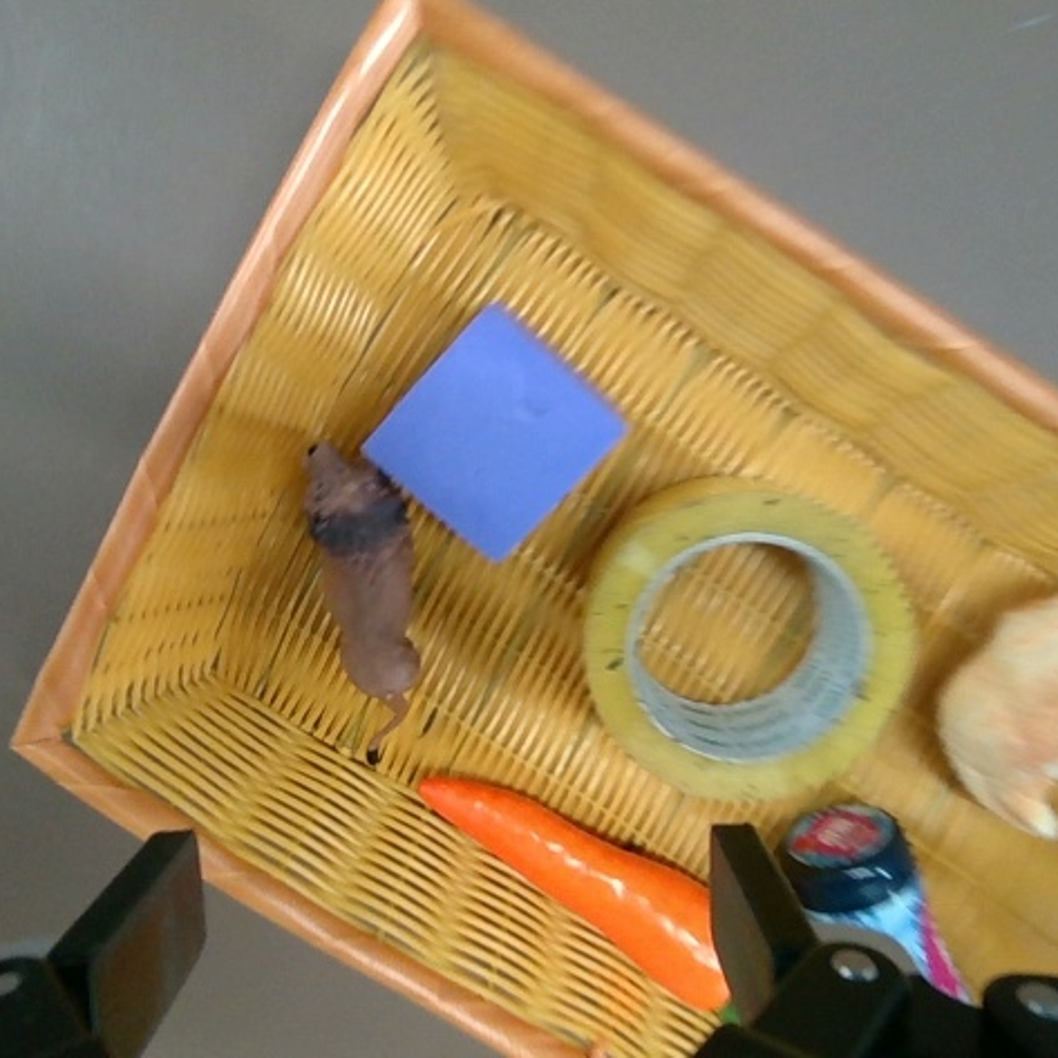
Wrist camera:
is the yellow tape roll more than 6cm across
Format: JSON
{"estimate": true}
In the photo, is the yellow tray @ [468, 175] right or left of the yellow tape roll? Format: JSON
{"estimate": "left"}
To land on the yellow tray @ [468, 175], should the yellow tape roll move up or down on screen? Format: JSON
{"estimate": "up"}
